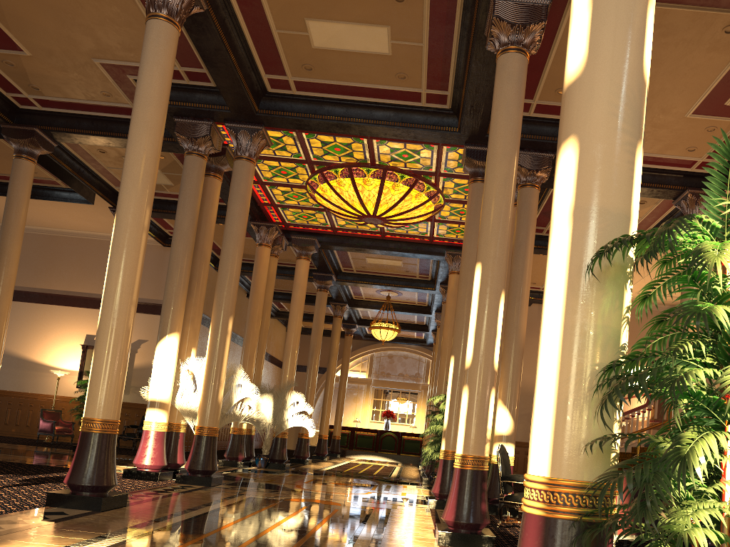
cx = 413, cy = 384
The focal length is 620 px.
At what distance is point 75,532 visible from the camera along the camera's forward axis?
5.07 meters

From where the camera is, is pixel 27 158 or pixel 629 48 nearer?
pixel 629 48

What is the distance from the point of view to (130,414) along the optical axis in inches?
716

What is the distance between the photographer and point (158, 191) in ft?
47.3

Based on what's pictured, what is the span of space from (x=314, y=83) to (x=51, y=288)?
520 inches

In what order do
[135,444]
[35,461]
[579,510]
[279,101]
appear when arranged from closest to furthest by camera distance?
[579,510], [279,101], [35,461], [135,444]

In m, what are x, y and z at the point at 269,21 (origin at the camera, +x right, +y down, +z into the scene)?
(-1.93, -4.68, 8.00)

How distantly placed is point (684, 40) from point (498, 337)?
454cm

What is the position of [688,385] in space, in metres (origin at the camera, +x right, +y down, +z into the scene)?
(0.94, 0.01, 2.12)

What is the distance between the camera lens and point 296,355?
51.4 ft

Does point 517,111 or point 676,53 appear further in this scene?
point 676,53

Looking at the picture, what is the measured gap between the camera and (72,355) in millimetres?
18374

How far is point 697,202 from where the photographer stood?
1096 centimetres

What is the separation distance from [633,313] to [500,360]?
11.6 m

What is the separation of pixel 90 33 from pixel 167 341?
14.6 ft

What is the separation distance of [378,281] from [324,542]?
593 inches

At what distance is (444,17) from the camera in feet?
25.0

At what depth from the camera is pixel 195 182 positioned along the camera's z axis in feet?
33.5

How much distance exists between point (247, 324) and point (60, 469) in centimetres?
582

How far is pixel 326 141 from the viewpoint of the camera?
11.1 m

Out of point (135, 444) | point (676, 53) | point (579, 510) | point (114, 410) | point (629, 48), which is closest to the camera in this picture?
point (579, 510)

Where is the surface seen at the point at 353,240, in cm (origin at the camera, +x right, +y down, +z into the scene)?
(-162, -376, 1624)
